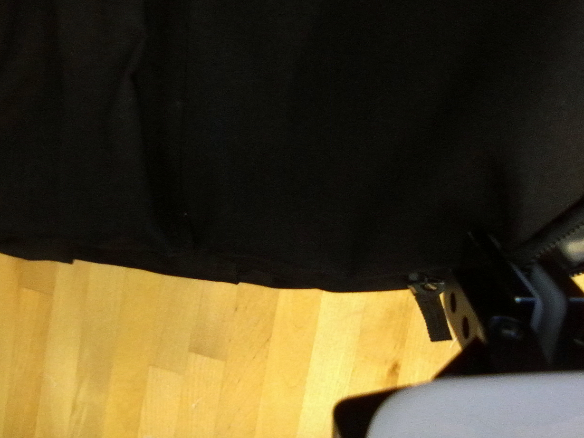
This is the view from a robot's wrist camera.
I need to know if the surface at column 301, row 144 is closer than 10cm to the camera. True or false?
false
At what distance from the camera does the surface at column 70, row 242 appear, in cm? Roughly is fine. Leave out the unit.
23
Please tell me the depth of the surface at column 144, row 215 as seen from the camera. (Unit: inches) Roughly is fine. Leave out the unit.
8
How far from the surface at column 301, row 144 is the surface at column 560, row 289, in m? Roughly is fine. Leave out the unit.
0.10
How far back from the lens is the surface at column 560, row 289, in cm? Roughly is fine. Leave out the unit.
12
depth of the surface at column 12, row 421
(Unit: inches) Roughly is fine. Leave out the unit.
15
